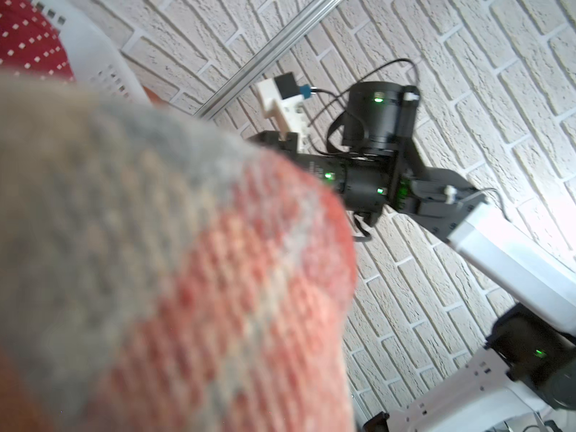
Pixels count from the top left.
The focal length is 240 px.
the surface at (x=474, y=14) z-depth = 21.3 inches
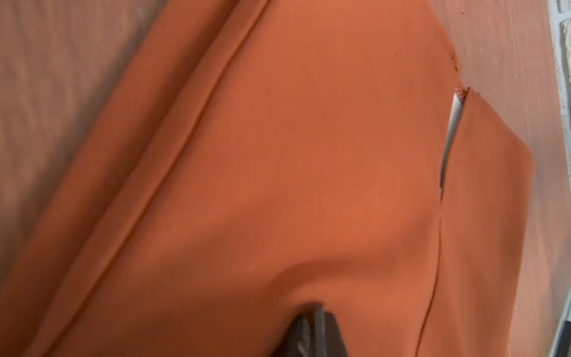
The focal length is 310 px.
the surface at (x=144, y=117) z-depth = 2.9 inches
